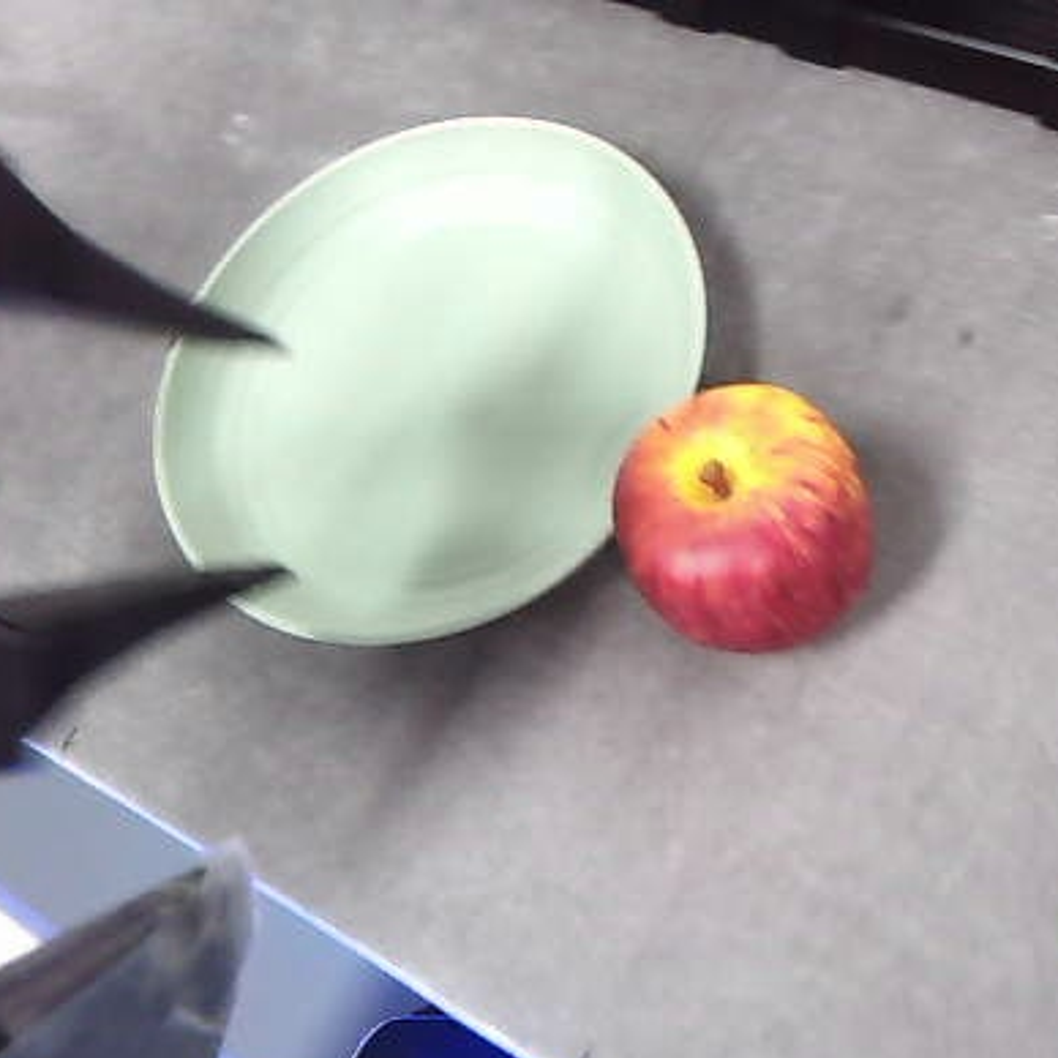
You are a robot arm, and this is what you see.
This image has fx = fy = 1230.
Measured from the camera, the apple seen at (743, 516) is 316 mm away.
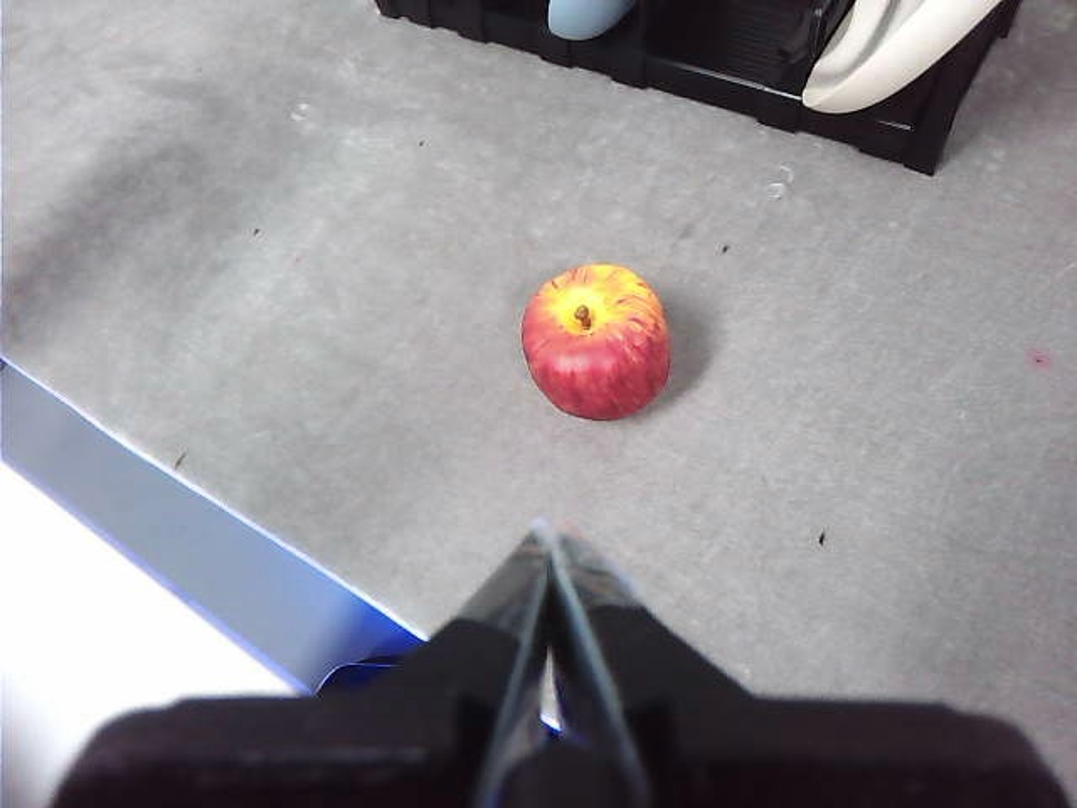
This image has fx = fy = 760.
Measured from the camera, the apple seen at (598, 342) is 337 mm away.
